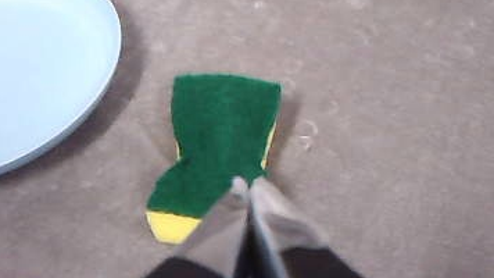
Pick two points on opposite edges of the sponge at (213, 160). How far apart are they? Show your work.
Physical size ≈ 5.0 cm
Edges: (178, 153), (263, 172)
Size in the image = √((263 - 178)² + (172 - 153)²) = 87 px
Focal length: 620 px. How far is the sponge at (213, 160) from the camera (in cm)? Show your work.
Depth = focal length × physical size / size in the image = 620 × 5.0 / 87 = 35.6 cm
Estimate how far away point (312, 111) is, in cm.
40.6
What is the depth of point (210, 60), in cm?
43.8
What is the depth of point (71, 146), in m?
0.392
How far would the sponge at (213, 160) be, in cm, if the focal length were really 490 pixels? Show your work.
Depth = focal length × physical size / size in the image = 490 × 5.0 / 87 = 28.2 cm
